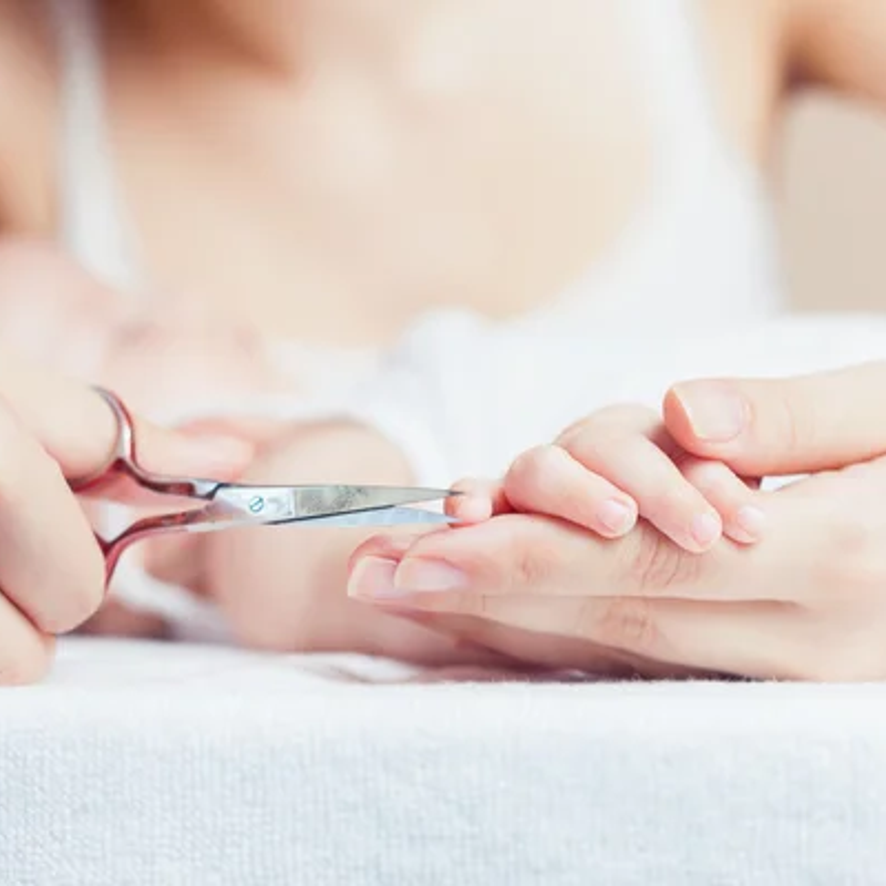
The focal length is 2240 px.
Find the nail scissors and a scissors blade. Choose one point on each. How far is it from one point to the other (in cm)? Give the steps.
Nail scissors: at (244, 499), depth ≈ 42.9 cm
Scissors blade: at (315, 501), depth ≈ 42.1 cm
Gap in the image plane ≈ 1.4 cm
Depth gap = 42.9 − 42.1 = 0.8 cm
Total distance = √(gap in the image plane² + depth gap²) = √(1.4² + 0.8²) = 1.6 cm
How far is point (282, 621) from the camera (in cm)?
49.0
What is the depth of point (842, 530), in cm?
41.0
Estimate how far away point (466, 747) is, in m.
0.373
